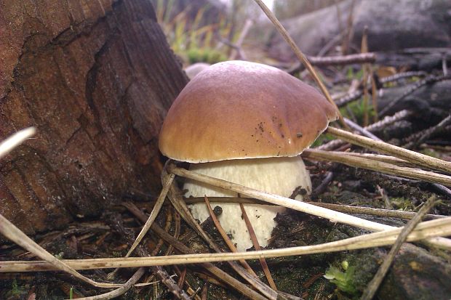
Operator: What's the grasp width for the mushroom seen at <244, 138>?
[A] 21 cm
[B] 10 cm
[C] 90 cm
[D] 43 cm
Robot: [B] 10 cm
Operator: Could a parallel gripper set to 20 cm close around the white fungal base seen at <252, 178>?
[A] Yes
[B] No
Robot: [A] Yes
Operator: How much is the distance from the green plant sprout seen at <342, 277> to the mushroom seen at <244, 138>?
[A] 8 cm
[B] 16 cm
Robot: [A] 8 cm
